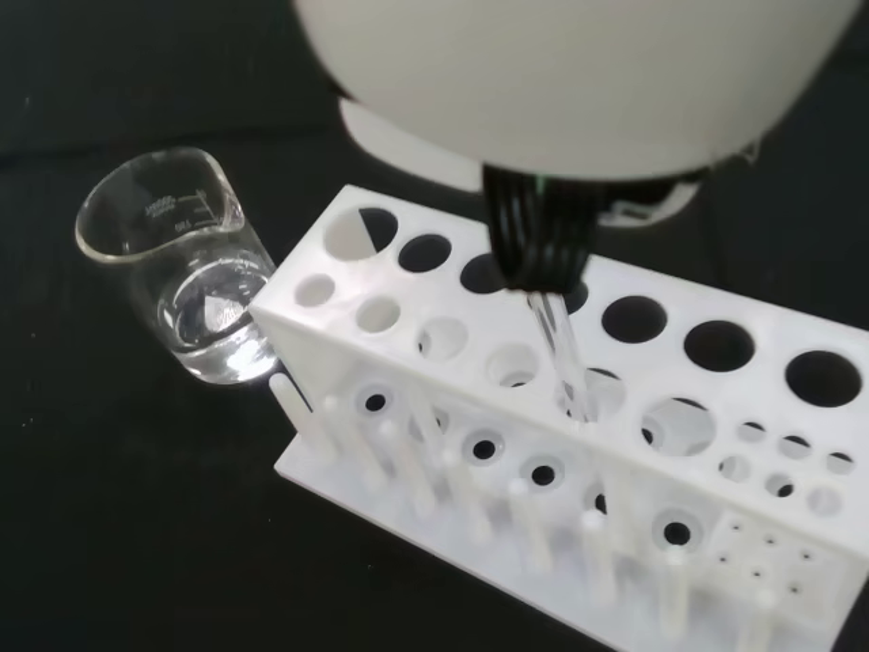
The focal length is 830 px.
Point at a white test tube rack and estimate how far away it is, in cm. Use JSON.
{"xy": [448, 393], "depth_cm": 28.5}
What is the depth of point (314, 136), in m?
0.52
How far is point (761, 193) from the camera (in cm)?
42.1
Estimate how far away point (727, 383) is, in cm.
25.8
